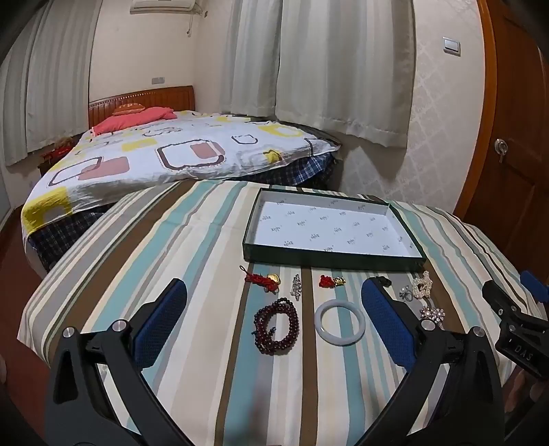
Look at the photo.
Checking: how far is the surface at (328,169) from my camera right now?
1.195 metres

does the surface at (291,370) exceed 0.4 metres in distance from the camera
No

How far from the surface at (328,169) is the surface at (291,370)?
1.148 metres

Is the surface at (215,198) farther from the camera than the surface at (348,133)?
No

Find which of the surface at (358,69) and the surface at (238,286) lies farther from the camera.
The surface at (358,69)

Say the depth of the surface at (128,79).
1.607 metres

